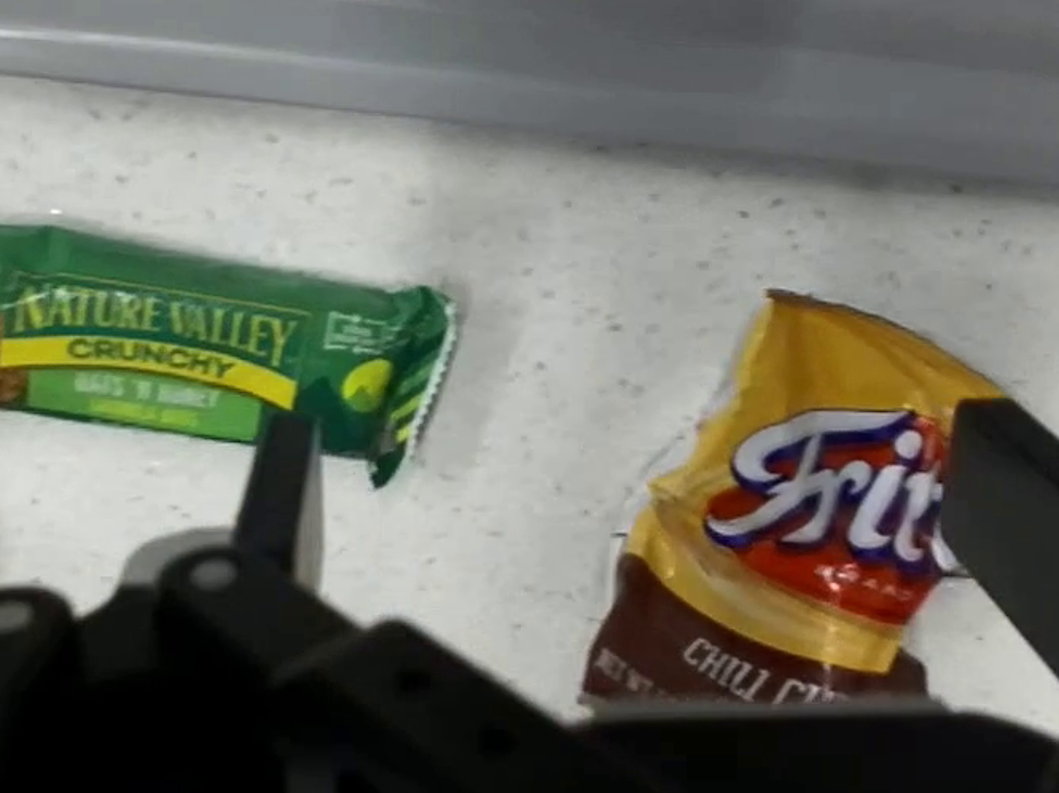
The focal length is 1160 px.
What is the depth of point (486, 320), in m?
0.29
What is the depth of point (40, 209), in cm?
26.9
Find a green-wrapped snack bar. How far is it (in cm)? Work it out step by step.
Pixel: (48, 320)
Endpoints: (127, 423), (158, 249)
Span in the image = √((158 − 127)² + (423 − 249)²) = 177 px
True span ≈ 4.1 cm
Distance from the camera = focal length × true span ÷ span in the image = 1160 × 4.1 ÷ 177 = 26.9 cm
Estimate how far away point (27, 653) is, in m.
0.10
